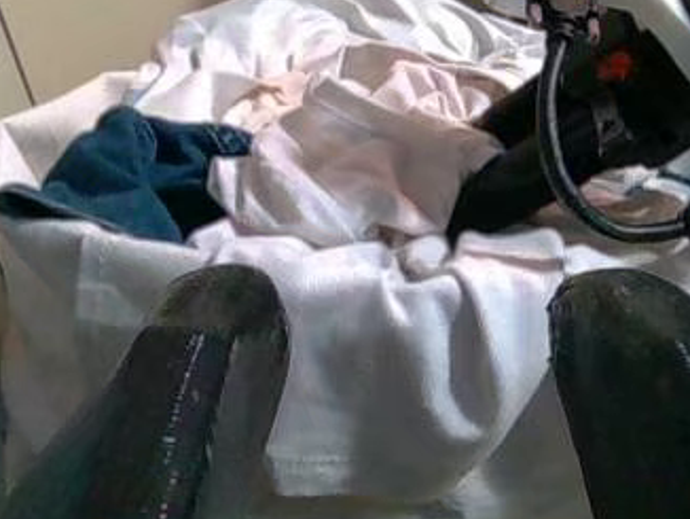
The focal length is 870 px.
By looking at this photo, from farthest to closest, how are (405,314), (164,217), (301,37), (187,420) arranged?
(301,37) > (164,217) > (405,314) > (187,420)

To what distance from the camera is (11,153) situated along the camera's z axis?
0.325 m

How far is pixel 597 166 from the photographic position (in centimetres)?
29.3

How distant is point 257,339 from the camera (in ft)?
0.277

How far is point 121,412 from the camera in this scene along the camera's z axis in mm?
67

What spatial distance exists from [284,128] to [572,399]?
256mm

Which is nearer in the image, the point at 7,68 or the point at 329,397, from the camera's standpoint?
the point at 329,397

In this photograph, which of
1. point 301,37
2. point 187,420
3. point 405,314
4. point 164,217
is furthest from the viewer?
point 301,37

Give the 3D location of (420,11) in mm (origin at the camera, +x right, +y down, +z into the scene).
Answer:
(45, -148, 507)

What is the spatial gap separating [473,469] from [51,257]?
14.2 cm

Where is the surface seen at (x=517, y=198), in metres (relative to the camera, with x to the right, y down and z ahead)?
(0.058, -0.021, 0.291)

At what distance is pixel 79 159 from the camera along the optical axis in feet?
1.054

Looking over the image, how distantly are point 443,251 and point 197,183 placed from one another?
102mm

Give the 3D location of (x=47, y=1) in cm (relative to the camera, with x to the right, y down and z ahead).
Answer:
(-17.8, -15.4, 50.5)

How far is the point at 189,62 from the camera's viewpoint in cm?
46.1

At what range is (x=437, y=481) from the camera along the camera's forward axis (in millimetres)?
252

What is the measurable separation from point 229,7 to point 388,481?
345 mm

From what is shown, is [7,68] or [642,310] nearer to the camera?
[642,310]

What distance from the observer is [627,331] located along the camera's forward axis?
8.2 cm

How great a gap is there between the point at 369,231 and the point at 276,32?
0.249 m

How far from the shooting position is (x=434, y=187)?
0.306 m

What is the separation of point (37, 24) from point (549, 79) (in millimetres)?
359
